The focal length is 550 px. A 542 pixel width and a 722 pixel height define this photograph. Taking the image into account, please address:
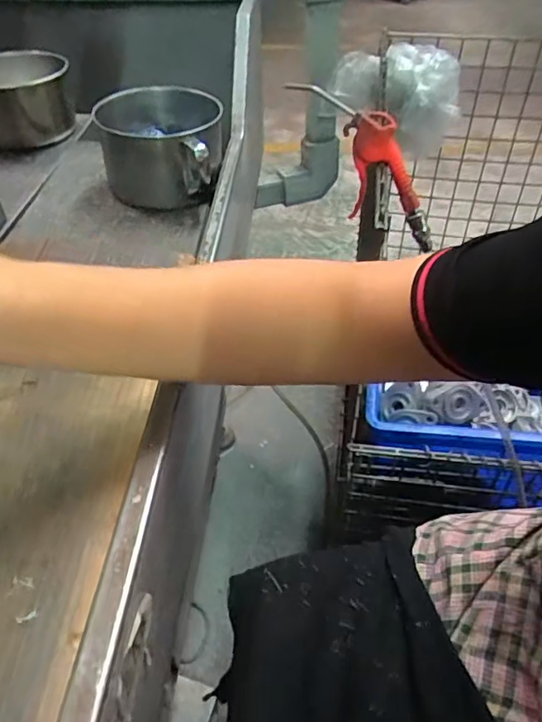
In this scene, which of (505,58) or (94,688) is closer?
(94,688)

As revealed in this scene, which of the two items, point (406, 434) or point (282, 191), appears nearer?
point (406, 434)

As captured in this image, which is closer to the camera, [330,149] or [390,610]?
[390,610]

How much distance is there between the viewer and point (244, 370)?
1.164ft

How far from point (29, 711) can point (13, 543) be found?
89 mm

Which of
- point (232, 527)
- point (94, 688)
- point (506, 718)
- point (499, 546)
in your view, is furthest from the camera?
point (232, 527)

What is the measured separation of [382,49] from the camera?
110.6cm

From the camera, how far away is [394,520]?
2.966 ft

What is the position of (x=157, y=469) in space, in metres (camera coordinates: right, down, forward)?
(-0.068, 0.065, 0.333)

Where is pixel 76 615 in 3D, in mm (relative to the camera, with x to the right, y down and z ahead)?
(-100, 131, 284)

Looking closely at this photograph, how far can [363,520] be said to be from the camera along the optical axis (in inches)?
36.29

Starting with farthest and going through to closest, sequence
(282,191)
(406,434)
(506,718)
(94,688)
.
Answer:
1. (282,191)
2. (406,434)
3. (506,718)
4. (94,688)

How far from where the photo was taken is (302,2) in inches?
37.78

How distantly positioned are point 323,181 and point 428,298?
2.961 ft

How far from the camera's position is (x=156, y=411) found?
0.350 m

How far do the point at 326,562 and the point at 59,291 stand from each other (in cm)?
46.9

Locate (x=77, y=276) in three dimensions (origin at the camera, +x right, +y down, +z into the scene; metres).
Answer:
(-0.101, -0.044, 0.289)

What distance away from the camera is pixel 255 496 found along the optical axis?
133.0 centimetres

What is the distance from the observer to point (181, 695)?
37.63 inches

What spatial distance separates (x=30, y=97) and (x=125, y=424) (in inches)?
21.15

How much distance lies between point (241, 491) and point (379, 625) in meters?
0.812

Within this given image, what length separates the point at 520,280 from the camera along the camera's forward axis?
0.314 m

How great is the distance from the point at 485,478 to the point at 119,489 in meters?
0.650
